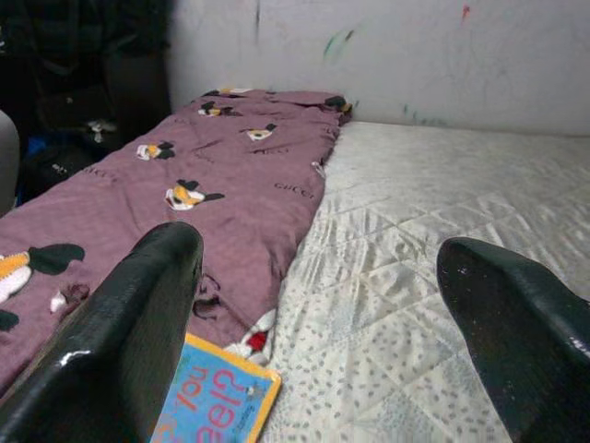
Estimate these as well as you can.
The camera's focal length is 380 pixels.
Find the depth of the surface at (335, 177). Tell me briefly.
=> Around 97.2 centimetres.
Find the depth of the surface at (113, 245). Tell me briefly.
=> Its depth is about 65.9 centimetres.
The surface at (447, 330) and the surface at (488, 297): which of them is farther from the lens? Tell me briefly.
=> the surface at (447, 330)
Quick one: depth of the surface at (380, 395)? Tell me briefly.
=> 43.6 centimetres or so.
